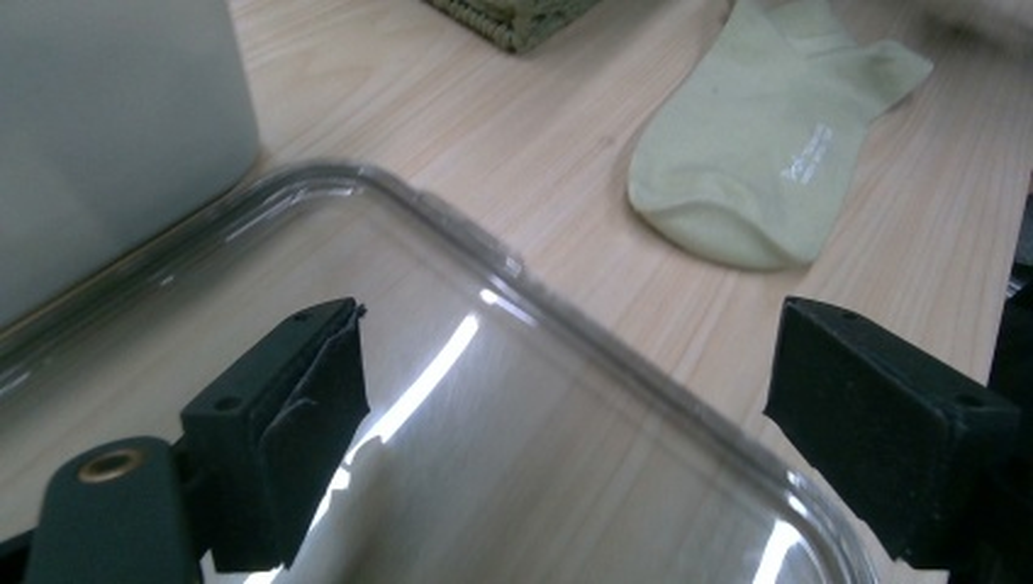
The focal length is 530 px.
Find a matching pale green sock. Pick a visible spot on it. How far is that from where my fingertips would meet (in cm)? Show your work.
Where the fingertips would meet: at (565, 322), depth ≈ 11.2 cm
Matching pale green sock: at (744, 161), depth ≈ 20.3 cm
Ahead = object depth - fingertip depth = 20.3 - 11.2 = 9.1 cm
Right of the fingertips ≈ 7.8 cm
Down from the fingertips ≈ -5.7 cm
Distance = √(ahead² + right² + down²) = √(9.1² + 7.8² + (-5.7)²) = 13.3 cm
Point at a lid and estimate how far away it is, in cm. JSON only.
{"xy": [544, 468], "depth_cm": 13.2}
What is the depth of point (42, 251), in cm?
11.8
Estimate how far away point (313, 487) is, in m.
0.077
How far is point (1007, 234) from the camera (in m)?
0.208
